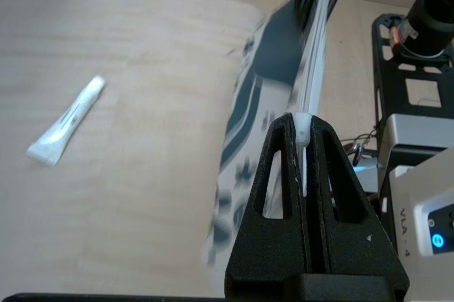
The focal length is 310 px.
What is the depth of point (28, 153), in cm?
22.7
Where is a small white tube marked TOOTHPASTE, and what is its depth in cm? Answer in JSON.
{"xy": [45, 149], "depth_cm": 22.2}
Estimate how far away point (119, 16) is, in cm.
28.9
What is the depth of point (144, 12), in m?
0.296
